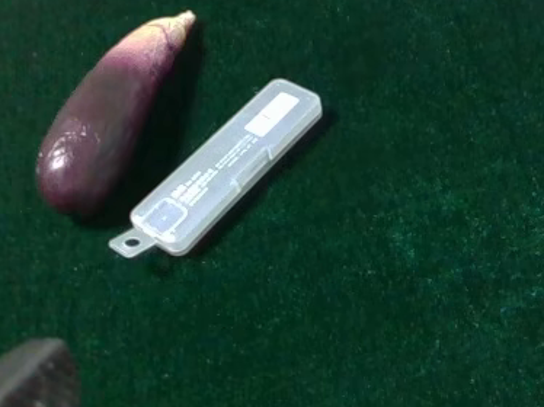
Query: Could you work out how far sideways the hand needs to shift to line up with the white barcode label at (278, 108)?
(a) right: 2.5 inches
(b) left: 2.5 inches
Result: (b) left: 2.5 inches
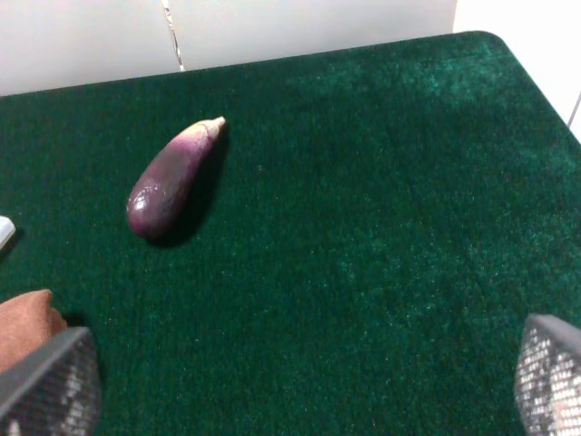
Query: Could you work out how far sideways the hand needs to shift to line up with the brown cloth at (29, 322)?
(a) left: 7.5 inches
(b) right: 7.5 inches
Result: (a) left: 7.5 inches
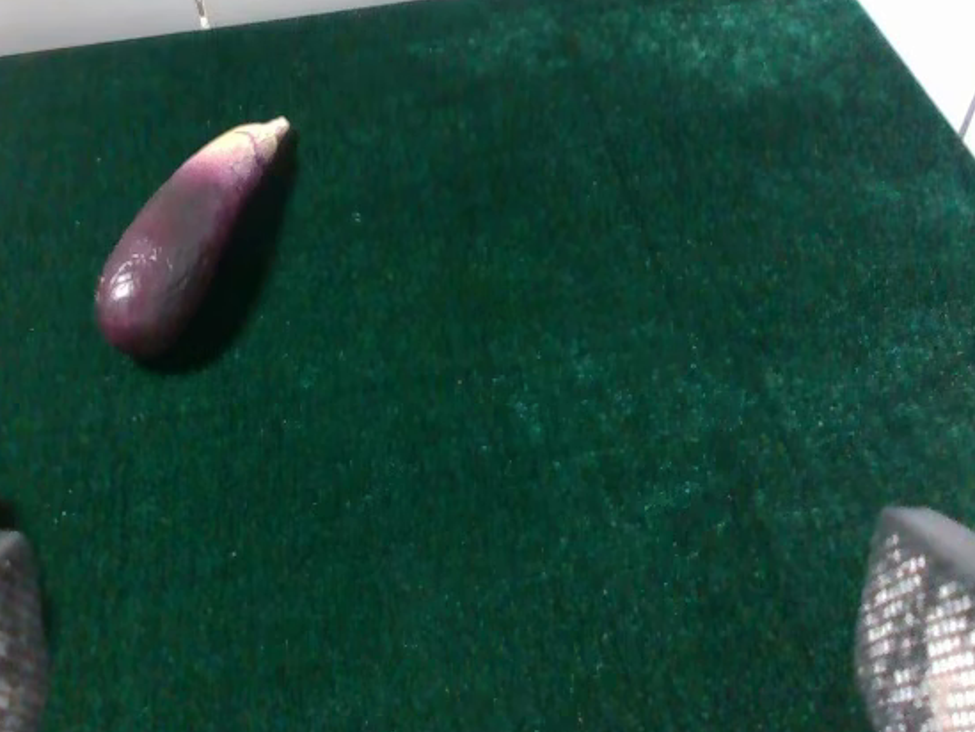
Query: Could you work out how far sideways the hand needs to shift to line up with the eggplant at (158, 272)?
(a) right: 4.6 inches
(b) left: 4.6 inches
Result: (b) left: 4.6 inches
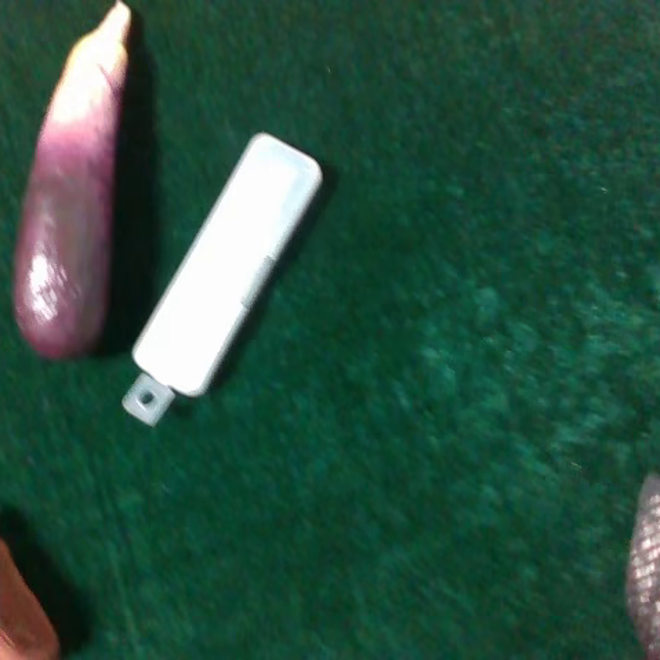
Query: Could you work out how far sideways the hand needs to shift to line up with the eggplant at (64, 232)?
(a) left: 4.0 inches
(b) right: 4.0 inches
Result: (a) left: 4.0 inches
